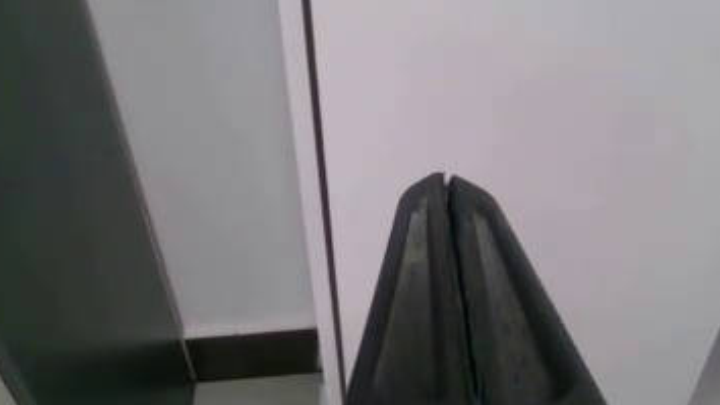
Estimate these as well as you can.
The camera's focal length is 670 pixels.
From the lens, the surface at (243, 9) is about 0.48 meters away.
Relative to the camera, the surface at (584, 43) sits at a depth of 0.25 meters.
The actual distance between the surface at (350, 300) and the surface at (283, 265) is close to 0.31 meters.
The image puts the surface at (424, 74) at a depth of 0.26 meters.
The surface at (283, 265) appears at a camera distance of 0.62 meters.
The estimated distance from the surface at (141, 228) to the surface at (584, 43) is 0.40 meters.
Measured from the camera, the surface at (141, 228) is 0.55 meters away.
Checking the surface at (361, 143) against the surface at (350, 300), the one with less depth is the surface at (361, 143).
